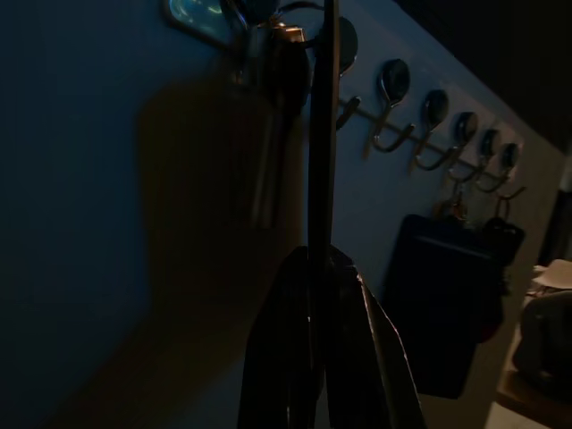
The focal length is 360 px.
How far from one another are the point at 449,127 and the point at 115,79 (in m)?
0.19

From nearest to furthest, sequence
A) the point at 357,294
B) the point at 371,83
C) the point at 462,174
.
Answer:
the point at 357,294, the point at 371,83, the point at 462,174

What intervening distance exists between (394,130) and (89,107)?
0.449ft

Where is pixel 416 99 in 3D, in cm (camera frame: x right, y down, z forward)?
(6.6, -5.9, 18.4)

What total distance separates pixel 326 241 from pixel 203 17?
0.07 metres

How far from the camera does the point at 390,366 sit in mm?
67

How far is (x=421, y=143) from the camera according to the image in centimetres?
19.8

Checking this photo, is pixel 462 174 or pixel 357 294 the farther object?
pixel 462 174

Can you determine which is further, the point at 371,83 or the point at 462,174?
the point at 462,174

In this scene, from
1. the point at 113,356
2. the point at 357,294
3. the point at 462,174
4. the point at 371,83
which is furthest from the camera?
the point at 462,174

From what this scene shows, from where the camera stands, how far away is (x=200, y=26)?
10.2cm

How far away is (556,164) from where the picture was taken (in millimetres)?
358

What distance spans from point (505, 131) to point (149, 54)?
26.1cm

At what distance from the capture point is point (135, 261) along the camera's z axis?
4.17 inches

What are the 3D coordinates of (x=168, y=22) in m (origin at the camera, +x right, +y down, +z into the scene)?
(-0.033, -0.052, 0.096)

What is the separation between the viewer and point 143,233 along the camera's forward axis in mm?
105

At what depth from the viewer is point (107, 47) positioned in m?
0.09

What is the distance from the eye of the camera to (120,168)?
0.319 ft

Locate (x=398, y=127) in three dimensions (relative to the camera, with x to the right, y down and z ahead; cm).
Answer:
(5.5, -4.3, 18.0)

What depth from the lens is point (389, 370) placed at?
66 millimetres

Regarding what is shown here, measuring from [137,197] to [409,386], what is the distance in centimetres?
8.4

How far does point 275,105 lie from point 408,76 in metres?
0.09

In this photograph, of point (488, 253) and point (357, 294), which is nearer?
point (357, 294)
